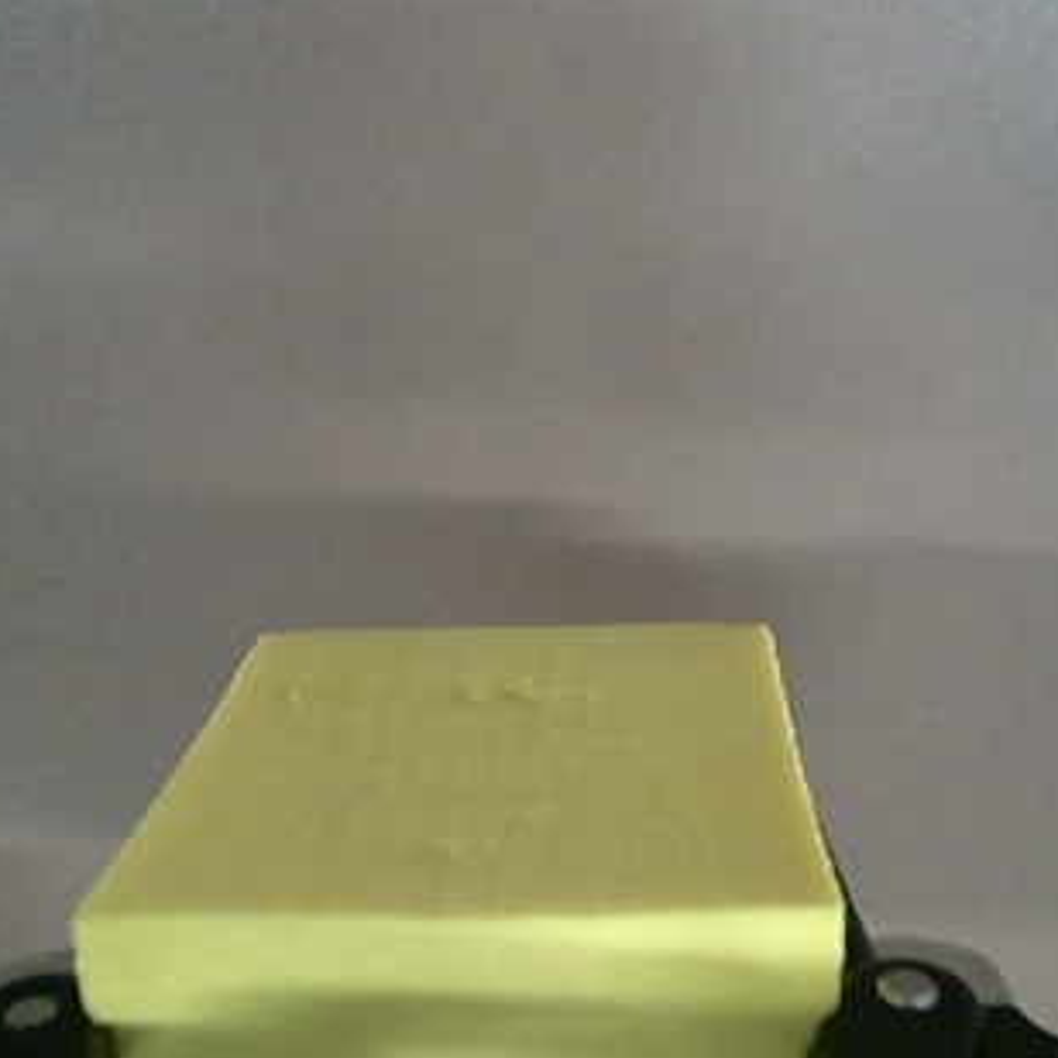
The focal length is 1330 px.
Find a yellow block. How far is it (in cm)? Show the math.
Location: (468, 918)
Endpoints: (84, 910), (839, 910)
Size in the image = 839 - 84 = 755 px
Real size ≈ 6.0 cm
Distance from the camera = focal length × real size / size in the image = 1330 × 6.0 / 755 = 10.6 cm
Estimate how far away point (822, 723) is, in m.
0.22
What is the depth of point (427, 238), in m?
0.20
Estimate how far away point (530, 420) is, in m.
0.21
